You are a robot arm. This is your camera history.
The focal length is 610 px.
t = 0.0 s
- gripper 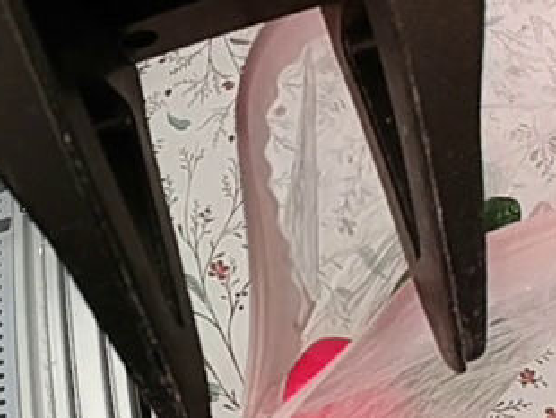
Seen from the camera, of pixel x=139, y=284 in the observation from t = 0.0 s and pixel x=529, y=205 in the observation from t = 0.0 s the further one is pixel x=529, y=205 in the observation from t = 0.0 s.
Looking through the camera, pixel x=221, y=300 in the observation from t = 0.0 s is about 44.9 centimeters away.
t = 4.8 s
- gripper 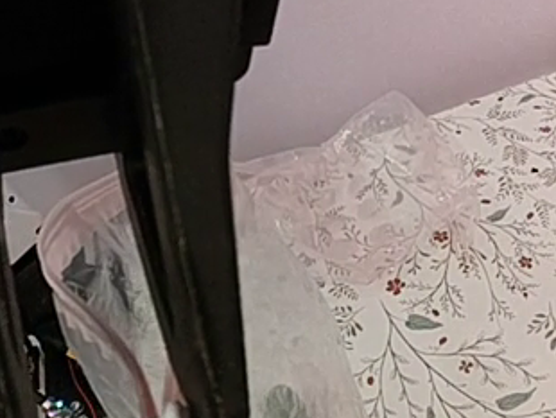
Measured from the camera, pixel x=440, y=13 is 73.3 centimeters away.
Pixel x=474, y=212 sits 60.5 centimeters from the camera.
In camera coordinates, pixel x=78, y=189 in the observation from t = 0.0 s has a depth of 7.5 centimeters.
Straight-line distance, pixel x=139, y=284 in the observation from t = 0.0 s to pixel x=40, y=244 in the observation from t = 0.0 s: 44.3 centimeters.
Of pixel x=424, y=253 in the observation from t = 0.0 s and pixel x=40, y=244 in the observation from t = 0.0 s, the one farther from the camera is pixel x=40, y=244 in the observation from t = 0.0 s.
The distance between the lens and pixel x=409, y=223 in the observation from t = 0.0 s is 10.1 centimeters.
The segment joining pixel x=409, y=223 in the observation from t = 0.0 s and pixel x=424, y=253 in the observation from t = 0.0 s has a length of 1.1 centimeters.
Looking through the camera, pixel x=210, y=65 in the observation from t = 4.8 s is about 8.1 centimeters away.
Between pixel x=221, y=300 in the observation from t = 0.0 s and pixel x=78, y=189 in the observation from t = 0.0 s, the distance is 38.2 centimeters.
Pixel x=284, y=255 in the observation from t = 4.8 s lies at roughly 61.7 centimeters from the camera.
